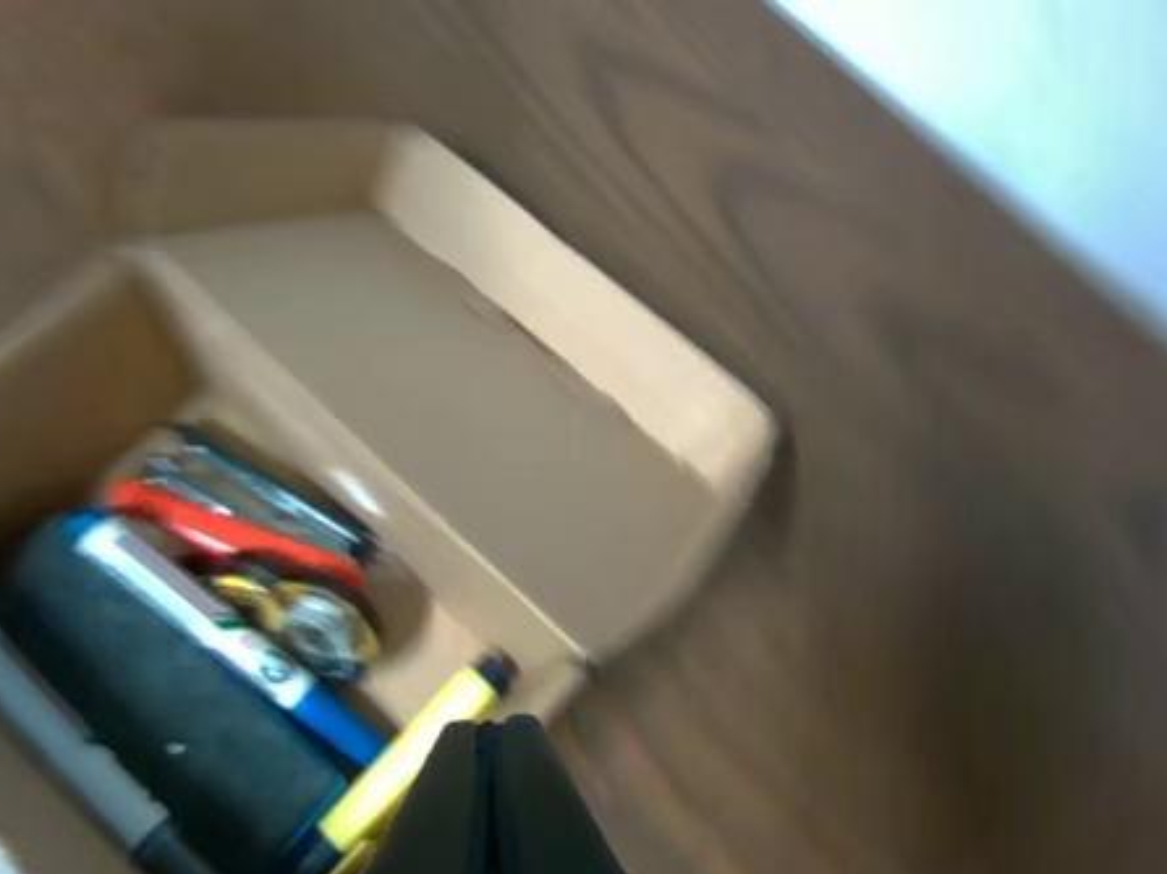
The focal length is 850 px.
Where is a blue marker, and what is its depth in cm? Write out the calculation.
Location: (103, 537)
Edges: (74, 516), (379, 754)
Apparent size = √((379 − 74)² + (754 − 516)²) = 387 px
True size ≈ 13.7 cm
Distance = focal length × true size ÷ apparent size = 850 × 13.7 ÷ 387 = 30.1 cm
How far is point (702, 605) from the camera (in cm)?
35.1
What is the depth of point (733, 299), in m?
0.398
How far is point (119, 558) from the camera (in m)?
0.295
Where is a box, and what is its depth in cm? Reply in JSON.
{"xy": [336, 304], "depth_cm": 29.9}
